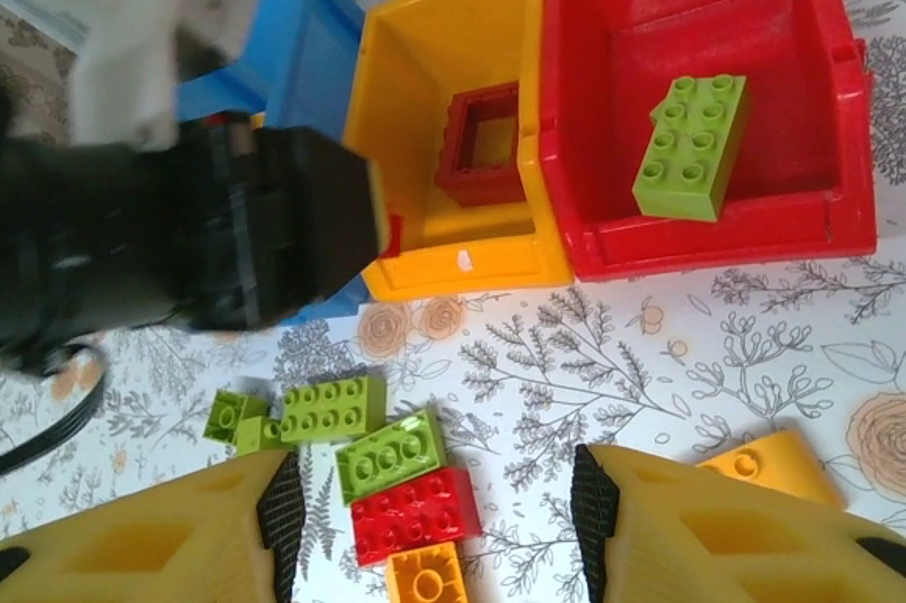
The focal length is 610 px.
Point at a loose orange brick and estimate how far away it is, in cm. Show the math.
Location: (430, 588)
Edges: (388, 591), (462, 579)
Size in the image = √((462 - 388)² + (591 - 579)²) = 75 px
Actual size ≈ 3.4 cm
Distance from the camera = focal length · actual size / size in the image = 610 · 3.4 / 75 = 27.7 cm
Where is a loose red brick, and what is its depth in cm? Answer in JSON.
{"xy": [414, 514], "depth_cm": 29.9}
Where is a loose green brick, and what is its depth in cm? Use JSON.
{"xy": [391, 455], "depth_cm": 33.0}
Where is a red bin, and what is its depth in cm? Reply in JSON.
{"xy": [706, 252], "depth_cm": 26.0}
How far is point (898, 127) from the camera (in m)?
0.269
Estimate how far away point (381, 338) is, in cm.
37.8
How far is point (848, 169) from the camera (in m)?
0.221
